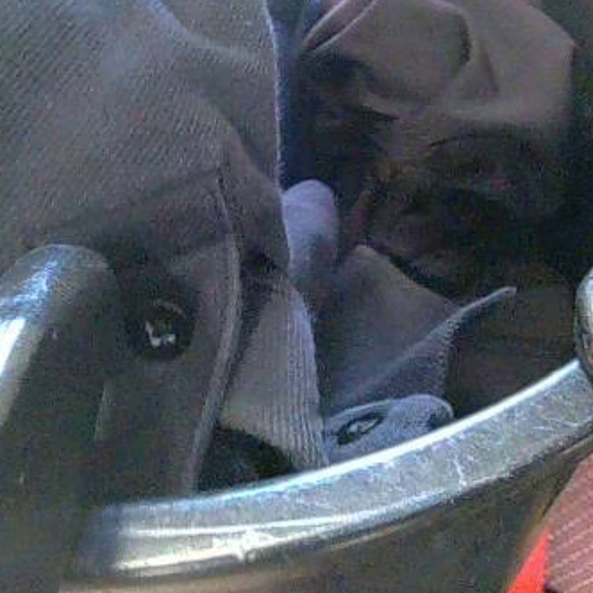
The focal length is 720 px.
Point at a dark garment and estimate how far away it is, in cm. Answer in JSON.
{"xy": [436, 63], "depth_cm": 20.7}
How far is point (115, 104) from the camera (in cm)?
11.0
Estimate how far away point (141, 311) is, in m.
0.106
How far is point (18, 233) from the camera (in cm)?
9.9
